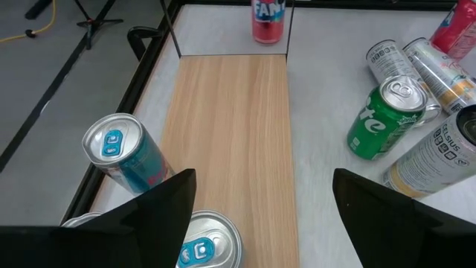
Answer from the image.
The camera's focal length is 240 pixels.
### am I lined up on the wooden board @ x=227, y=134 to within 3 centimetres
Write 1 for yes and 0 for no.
0

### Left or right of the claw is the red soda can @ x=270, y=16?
right

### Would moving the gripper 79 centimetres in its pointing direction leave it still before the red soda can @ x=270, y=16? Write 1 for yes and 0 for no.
0

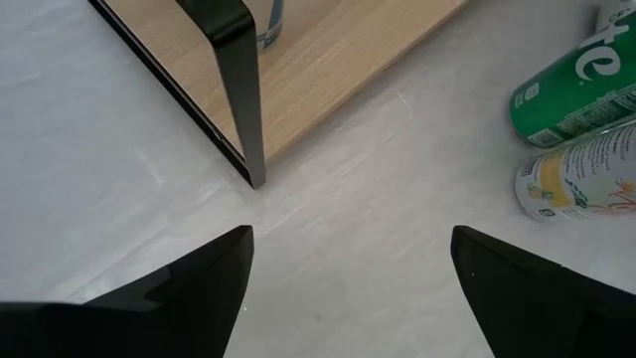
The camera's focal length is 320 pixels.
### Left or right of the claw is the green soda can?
right

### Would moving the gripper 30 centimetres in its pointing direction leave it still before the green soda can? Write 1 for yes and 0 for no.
0

